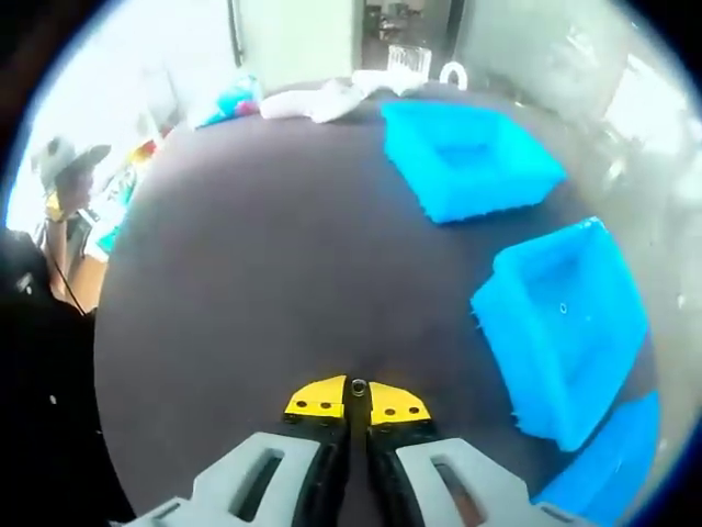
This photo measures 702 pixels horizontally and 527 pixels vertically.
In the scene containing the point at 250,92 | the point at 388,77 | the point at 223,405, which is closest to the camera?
the point at 223,405

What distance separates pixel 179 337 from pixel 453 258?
21.0 centimetres

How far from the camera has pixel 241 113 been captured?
26.2 centimetres

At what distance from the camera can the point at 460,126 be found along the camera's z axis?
0.20 meters

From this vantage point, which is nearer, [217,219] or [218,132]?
[217,219]

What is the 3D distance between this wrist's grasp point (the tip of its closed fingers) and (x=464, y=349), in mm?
52

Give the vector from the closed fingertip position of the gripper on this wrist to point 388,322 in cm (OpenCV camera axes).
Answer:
(0.4, -2.4, 1.0)

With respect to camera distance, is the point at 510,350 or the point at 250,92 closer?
the point at 510,350

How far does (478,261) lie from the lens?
0.16 meters

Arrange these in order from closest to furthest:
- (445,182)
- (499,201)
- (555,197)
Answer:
(445,182) < (499,201) < (555,197)

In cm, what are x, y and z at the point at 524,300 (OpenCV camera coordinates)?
(7.9, 1.4, 9.4)

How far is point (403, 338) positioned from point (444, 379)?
3.6 cm

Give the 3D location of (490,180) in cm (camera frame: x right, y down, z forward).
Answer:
(9.1, -6.5, 14.1)

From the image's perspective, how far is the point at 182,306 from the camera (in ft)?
0.44

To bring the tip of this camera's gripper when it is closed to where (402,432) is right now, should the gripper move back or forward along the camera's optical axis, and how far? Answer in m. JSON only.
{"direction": "back", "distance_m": 0.064}

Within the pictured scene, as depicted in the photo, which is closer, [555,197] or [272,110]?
[555,197]

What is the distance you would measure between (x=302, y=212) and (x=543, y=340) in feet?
0.59

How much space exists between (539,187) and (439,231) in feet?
0.39

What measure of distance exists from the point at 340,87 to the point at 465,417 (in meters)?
0.34

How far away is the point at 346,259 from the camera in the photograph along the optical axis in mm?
157

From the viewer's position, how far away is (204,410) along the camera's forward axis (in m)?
0.10

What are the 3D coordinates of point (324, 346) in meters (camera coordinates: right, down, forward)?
(-0.023, 0.044, 0.130)

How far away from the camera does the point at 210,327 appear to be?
0.13 metres

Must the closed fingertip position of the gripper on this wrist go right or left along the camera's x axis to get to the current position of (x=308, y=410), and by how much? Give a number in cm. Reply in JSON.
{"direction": "left", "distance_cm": 3.2}

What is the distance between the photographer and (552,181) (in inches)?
6.21

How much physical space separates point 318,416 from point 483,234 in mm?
174

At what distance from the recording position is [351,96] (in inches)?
8.82
